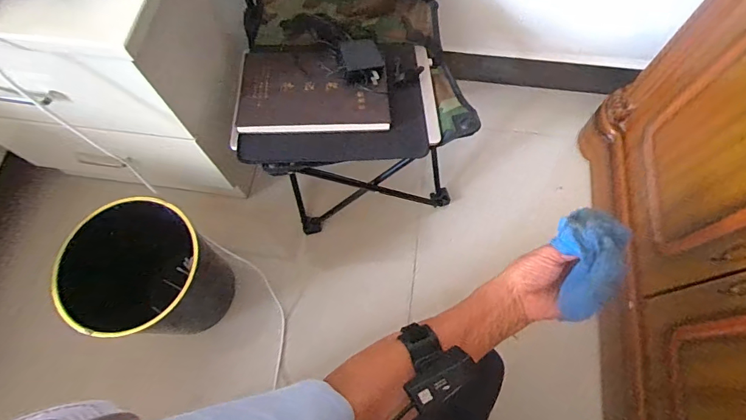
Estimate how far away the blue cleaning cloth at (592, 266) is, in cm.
46.1
